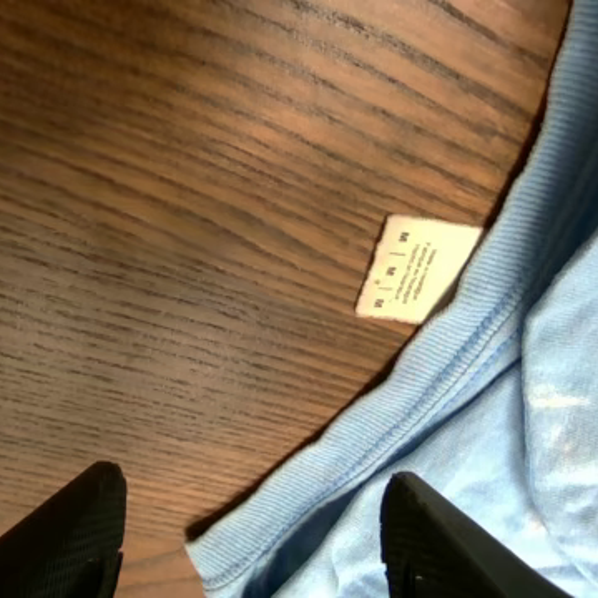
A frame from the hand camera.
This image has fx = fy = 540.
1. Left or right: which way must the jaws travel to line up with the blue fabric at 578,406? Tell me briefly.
For alignment with the blue fabric at 578,406, the direction of travel is right.
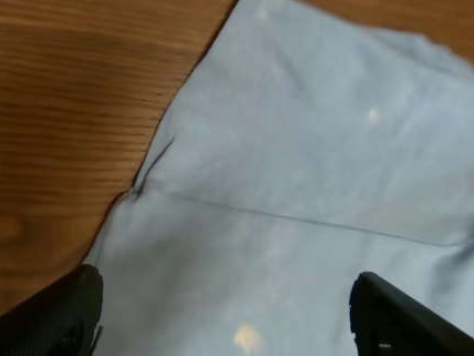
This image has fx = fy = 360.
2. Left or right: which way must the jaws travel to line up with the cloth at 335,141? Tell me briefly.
For alignment with the cloth at 335,141, the direction of travel is right.
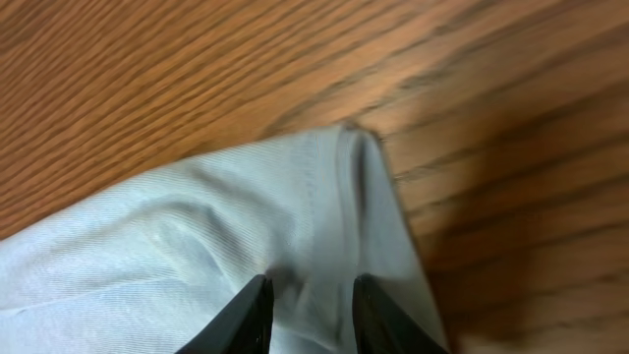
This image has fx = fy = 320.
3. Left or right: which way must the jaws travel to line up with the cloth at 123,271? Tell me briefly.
For alignment with the cloth at 123,271, the direction of travel is left.
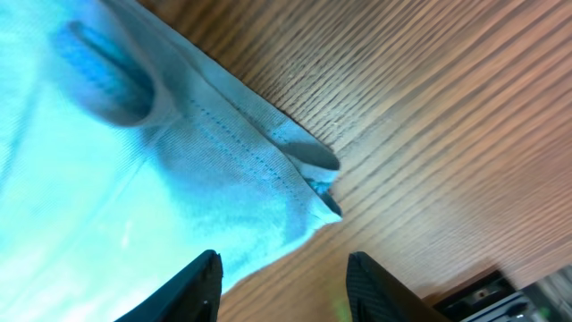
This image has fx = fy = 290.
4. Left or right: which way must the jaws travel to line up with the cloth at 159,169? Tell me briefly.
For alignment with the cloth at 159,169, the direction of travel is left.
